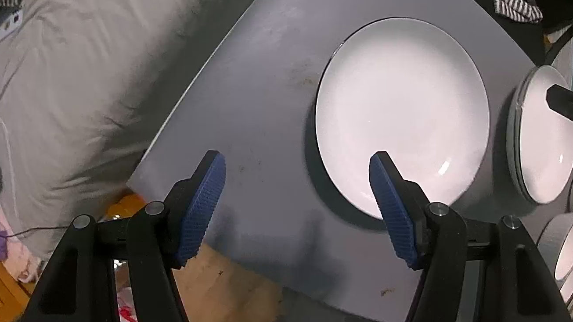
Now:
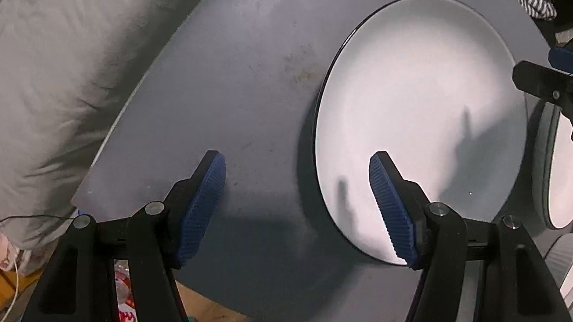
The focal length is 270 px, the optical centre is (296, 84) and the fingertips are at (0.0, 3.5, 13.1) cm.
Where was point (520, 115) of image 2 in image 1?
[488, 115]
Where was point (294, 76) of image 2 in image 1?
[298, 83]
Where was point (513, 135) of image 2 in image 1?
[484, 130]
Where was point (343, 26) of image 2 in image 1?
[333, 44]
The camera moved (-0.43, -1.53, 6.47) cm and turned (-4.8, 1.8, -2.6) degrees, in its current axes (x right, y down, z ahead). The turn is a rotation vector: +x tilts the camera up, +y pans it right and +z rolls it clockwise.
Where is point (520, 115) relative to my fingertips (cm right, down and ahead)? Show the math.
In image 1: (488, 115)
Lens distortion: too large to triangulate
Depth ≈ 15.4 cm
Right of the camera ≈ 17.3 cm
Down from the camera ≈ 2.4 cm
From the fingertips = (right, down, depth) − fingertips = (17.3, 2.4, 15.4) − (0.0, 3.5, 13.1) = (17.3, -1.1, 2.3) cm
If I closed now, would that point be between the fingertips? no
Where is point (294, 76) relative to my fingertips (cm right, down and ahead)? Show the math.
In image 1: (298, 83)
Lens distortion: small
Without the rotation = (298, 83) rotated by (4.8, -1.8, 2.6) degrees = (290, 60)
Shift in y = 60 − 76 = -16 px
Pixels from centre = 60 − 84 = -24 px
Depth = (focal length × move down − pixels from centre × move ahead) / shift = (270 × (-1.53) − (-24) × 6.47) / (-16) = (-413.1 − (-155.28)) / (-16) = -257.82 / (-16) = 16.1 cm
Right of the camera = (x − centre x) × depth / focal length = (294 − 296) × 16.1 / 270 = -0.1 cm
Down from the camera = (y − centre y) × depth / focal length = (76 − 84) × 16.1 / 270 = -0.5 cm
From the fingertips = (right, down, depth) − fingertips = (-0.1, -0.5, 16.1) − (0.0, 3.5, 13.1) = (-0.1, -4.0, 3.0) cm
If I closed now, would that point be between the fingertips? no
